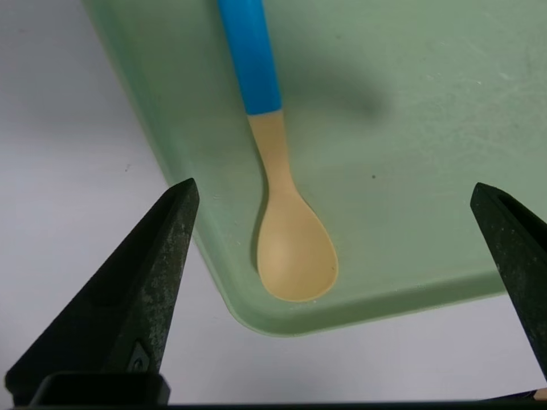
Is pixel (268, 270) more than 9 cm from where the picture was taken? (yes/no) -> Yes.
Determine the distance from pixel (294, 47) to pixel (371, 196). Tell me briefly. -> Straight-line distance, pixel (294, 47) to pixel (371, 196): 7.8 cm.
Please tell me the depth of pixel (126, 164) as seen from the camera. Answer in a sentence. -> The range from the camera to pixel (126, 164) is 17.5 cm.
Looking from the camera, how much further away is pixel (342, 301) than pixel (26, 40)? Answer in a sentence. -> In this image, pixel (342, 301) is behind pixel (26, 40) by roughly 6.6 cm.
